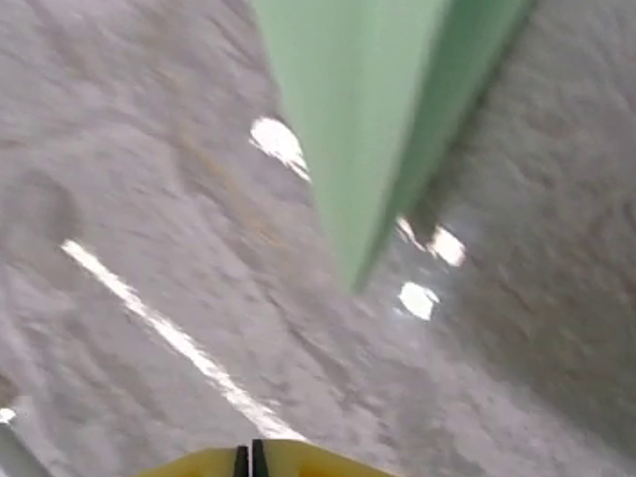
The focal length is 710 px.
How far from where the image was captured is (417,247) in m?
0.114

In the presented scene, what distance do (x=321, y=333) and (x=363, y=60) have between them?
1.94 inches

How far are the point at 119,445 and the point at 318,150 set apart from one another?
99 mm

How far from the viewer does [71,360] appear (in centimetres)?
17.4

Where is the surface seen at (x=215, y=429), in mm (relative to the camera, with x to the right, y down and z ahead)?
(-22, 41, 151)

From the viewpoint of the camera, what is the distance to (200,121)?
0.428ft

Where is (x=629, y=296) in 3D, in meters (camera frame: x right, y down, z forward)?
(0.041, 0.008, 0.099)

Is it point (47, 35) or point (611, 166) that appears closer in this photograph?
point (611, 166)

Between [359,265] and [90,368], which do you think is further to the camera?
[90,368]

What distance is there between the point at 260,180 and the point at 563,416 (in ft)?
0.203

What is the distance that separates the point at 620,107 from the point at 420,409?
58 mm

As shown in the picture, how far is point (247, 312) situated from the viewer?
0.137 metres

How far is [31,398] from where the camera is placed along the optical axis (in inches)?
7.48

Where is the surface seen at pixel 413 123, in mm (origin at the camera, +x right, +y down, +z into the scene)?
(14, -17, 107)

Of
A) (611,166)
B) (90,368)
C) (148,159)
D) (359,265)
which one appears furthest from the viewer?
(90,368)

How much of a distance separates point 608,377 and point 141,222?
0.301 feet

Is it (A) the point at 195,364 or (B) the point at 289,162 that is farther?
(A) the point at 195,364

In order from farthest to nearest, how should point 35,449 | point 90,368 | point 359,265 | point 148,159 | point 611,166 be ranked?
point 35,449, point 90,368, point 148,159, point 359,265, point 611,166

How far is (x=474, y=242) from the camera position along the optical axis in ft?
0.357

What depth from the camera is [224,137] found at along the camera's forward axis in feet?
0.422

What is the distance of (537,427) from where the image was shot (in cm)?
11.2

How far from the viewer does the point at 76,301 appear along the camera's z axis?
167 millimetres

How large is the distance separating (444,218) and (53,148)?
0.094 m
